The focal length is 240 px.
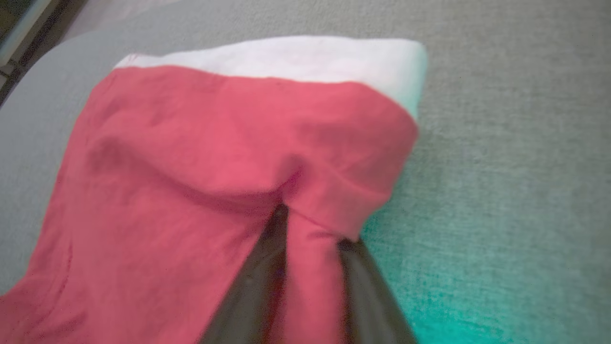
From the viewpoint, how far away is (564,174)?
3.08 inches

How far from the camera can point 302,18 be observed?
0.155 metres

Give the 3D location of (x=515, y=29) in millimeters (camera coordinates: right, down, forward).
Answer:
(96, -74, 102)

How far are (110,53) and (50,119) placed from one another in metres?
0.093

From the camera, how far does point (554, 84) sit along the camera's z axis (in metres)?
0.089

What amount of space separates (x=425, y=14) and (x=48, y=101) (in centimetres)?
38.1

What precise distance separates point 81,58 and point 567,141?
43.0 centimetres

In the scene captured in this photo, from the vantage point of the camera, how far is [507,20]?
10.5cm

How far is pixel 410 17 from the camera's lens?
0.421 ft

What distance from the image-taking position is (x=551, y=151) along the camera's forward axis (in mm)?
80

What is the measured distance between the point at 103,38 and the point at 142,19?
0.064 metres

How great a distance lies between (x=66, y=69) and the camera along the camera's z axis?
27.0 cm

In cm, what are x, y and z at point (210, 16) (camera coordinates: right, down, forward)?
(-8.1, -14.8, 19.3)

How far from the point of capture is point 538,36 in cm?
9.7

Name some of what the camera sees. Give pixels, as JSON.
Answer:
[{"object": "fabric", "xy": [191, 157]}]
